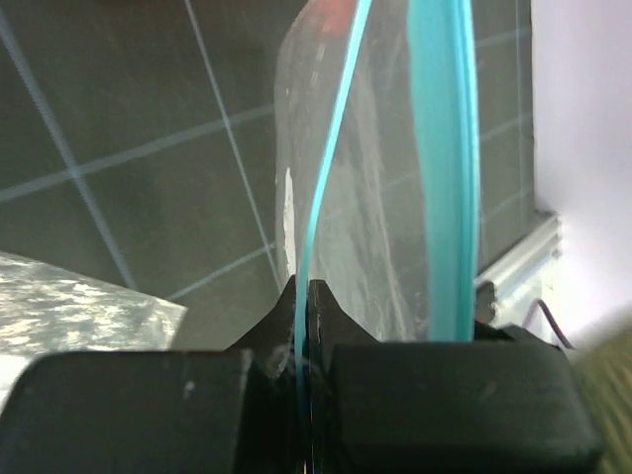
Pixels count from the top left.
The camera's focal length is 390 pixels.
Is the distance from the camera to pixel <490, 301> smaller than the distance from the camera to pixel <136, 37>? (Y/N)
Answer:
N
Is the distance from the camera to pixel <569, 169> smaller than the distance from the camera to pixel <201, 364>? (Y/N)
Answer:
N
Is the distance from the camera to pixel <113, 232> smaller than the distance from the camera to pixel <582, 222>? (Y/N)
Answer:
Y
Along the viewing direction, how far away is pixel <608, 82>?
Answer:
about 0.511 meters
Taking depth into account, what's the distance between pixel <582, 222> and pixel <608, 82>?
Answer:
about 0.217 meters
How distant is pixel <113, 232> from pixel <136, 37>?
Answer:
about 0.129 meters
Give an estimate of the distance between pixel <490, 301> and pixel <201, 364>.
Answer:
about 0.586 meters
